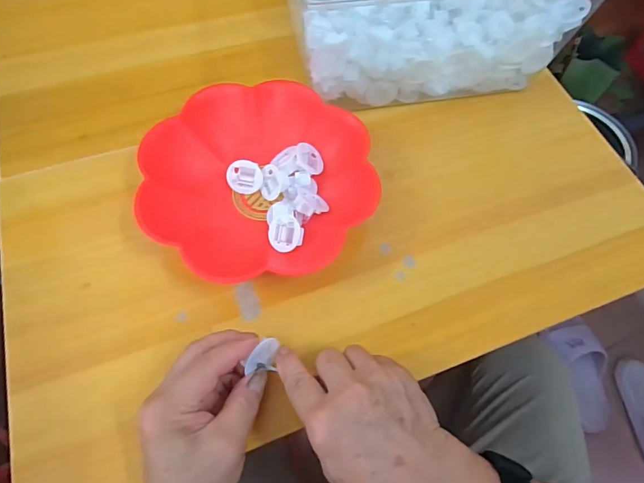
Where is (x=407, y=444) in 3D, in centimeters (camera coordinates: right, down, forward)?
(4.9, 11.6, 24.8)

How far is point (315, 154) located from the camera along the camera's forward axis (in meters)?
0.412

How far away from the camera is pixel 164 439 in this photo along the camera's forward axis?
0.255 metres

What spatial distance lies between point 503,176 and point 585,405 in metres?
0.608

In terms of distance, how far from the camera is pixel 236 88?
0.405 meters

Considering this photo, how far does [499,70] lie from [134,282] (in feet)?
1.332

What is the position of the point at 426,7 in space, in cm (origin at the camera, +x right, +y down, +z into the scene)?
(12.1, -27.0, 48.3)

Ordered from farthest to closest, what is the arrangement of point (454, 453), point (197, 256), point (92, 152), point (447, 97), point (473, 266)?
point (447, 97) → point (92, 152) → point (473, 266) → point (197, 256) → point (454, 453)

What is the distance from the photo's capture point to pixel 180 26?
50.5cm

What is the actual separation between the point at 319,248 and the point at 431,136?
0.183 m

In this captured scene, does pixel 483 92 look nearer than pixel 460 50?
No

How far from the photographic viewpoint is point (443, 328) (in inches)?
13.96

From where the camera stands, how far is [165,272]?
369mm

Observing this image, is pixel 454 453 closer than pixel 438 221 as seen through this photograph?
Yes

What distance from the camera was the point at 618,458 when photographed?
76.4 centimetres

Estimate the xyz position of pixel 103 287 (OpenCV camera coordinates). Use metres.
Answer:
(-0.178, 0.037, 0.356)

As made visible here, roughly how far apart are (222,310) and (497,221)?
26.5 centimetres

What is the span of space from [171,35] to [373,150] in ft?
0.919

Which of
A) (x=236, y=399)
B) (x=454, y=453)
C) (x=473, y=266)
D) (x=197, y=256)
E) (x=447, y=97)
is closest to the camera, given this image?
(x=454, y=453)

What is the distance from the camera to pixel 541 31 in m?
0.400

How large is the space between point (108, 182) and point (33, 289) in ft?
0.373

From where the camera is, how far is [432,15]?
0.482m

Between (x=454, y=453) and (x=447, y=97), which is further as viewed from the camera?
(x=447, y=97)
